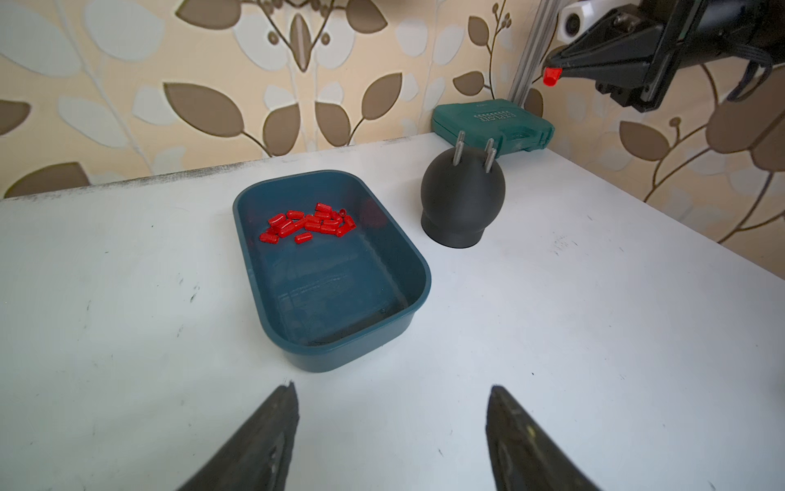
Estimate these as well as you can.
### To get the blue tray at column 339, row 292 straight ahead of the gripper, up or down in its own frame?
down

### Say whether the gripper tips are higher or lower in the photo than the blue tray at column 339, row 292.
lower

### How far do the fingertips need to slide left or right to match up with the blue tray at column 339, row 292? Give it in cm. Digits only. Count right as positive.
-6.3

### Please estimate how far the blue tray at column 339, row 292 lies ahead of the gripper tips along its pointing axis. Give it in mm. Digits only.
206

